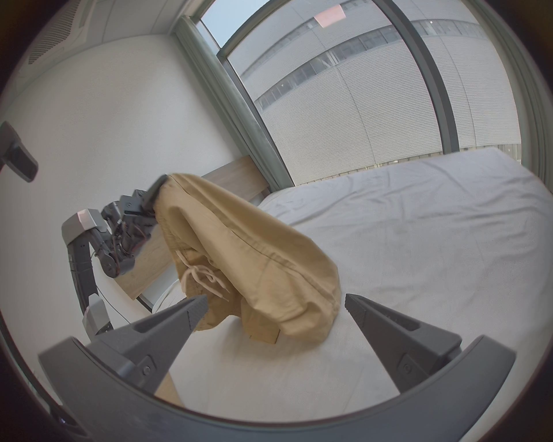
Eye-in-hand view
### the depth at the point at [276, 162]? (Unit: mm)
It's about 1334 millimetres away.

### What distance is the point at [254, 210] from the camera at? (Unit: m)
Approximately 0.267 metres.

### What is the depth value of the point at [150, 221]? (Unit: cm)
Its depth is about 22.2 centimetres.

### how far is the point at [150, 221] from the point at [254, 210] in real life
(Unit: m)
About 0.197 metres, straight-line.

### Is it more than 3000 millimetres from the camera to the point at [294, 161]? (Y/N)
N

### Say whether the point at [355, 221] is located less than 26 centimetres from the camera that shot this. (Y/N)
N

